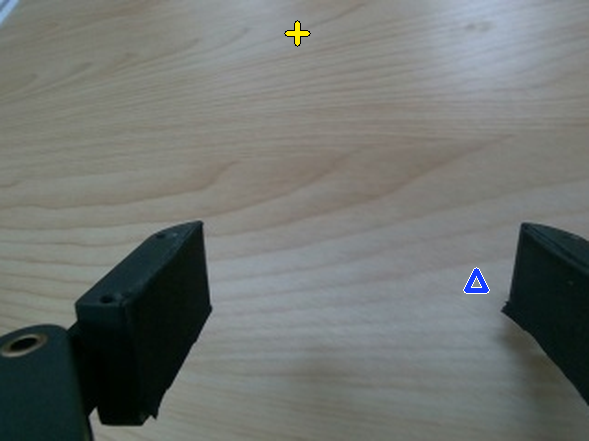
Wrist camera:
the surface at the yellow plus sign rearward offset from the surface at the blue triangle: 93 millimeters
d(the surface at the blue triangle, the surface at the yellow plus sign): 156 millimeters
